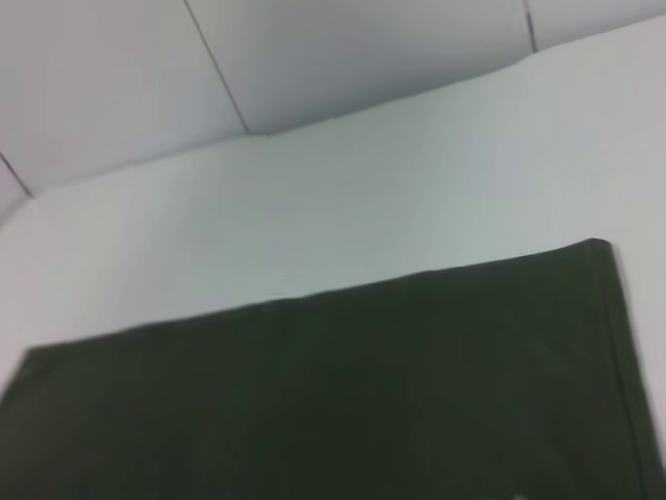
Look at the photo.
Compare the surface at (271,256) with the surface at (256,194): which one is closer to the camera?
surface at (271,256)
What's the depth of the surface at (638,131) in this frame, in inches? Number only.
21.9
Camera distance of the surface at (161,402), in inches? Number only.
19.1
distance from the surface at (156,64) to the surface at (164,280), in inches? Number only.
13.8
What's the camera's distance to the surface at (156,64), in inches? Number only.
33.4
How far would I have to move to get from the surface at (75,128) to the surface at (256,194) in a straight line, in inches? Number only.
14.1
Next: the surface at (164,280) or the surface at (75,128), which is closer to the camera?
surface at (164,280)
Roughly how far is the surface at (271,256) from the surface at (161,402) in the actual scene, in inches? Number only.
7.1
